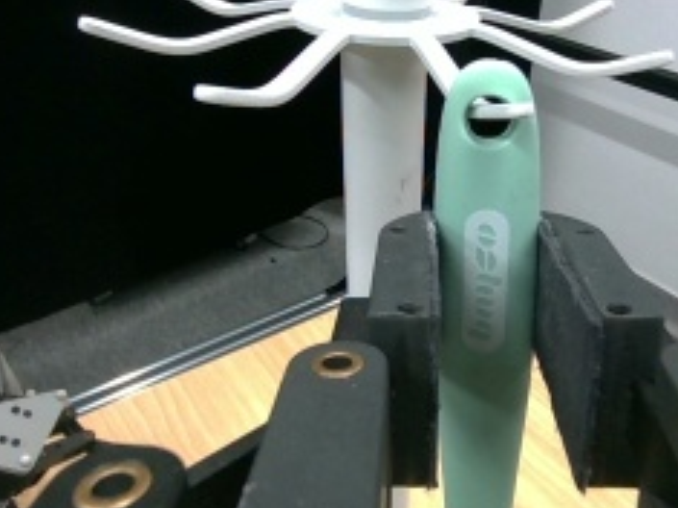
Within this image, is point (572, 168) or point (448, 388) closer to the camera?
point (448, 388)

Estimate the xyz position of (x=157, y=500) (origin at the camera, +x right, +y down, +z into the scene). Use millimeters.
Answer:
(-16, 22, 59)

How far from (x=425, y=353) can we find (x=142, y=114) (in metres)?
1.344

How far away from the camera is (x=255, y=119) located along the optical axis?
1502 millimetres

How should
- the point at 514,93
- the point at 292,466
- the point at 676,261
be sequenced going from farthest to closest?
the point at 676,261 → the point at 514,93 → the point at 292,466

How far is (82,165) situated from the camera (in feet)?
4.272

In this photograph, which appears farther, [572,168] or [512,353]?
[572,168]

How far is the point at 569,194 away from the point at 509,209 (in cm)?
179.9

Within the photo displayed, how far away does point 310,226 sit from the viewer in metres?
1.968

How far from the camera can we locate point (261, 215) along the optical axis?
1.650 m

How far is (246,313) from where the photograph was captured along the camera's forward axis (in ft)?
5.314

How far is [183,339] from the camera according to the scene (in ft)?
5.070

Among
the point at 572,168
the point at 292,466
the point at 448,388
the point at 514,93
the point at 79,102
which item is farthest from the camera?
the point at 572,168

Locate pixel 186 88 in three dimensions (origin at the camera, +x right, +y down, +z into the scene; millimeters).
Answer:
(-313, -348, 1351)

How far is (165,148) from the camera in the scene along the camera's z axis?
4.567 ft

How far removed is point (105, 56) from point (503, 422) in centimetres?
125.8

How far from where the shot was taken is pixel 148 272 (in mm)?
1521

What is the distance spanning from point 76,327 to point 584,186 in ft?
4.493

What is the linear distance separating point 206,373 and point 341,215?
55.69 inches

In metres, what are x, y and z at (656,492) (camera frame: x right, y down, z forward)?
(0.037, 0.028, 0.069)

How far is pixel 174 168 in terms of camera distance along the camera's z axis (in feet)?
4.688

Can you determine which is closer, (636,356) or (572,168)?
(636,356)
